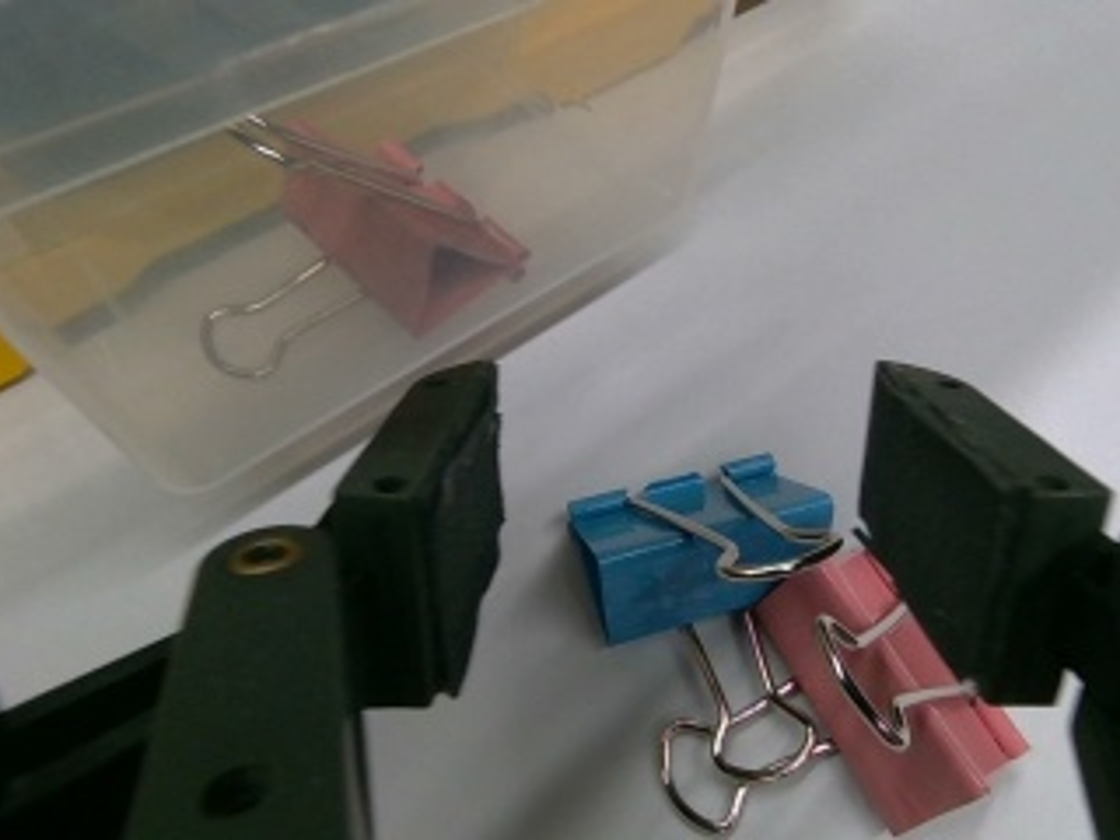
Trimming the picture from its right side, which would disappear sooner: the blue binder clip at pixel (691,544) or the pink binder clip at pixel (925,740)?
the pink binder clip

If something is placed just right of the blue binder clip at pixel (691,544) in the picture, is it on the side of the blue binder clip at pixel (691,544) that faces the pink binder clip at pixel (925,740)?
yes

